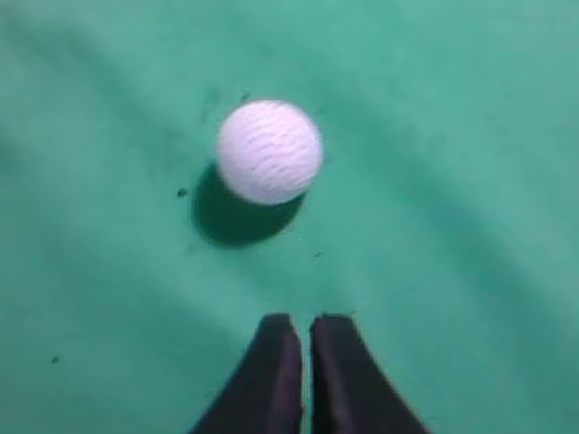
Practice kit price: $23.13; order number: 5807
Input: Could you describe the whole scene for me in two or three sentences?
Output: A pale, dimpled ball that looks like a golf ball rests on a green surface, casting a dark shadow beside it. The surface has soft lighter and darker bands and a few small dark specks. Two dark gripper fingers reach in from the bottom edge of the picture.
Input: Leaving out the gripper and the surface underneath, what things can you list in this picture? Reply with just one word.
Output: Ball
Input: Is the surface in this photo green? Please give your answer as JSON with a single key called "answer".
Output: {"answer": "yes"}
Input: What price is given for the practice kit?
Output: The practice kit is priced at $23.13.
Input: Can you estimate how far the ball @ (268, 149) is from point (381, 231)?
Output: About 2.2in.
Input: Looking at this photo, what's the depth of the ball @ (268, 149)?
Output: About 10.9in.
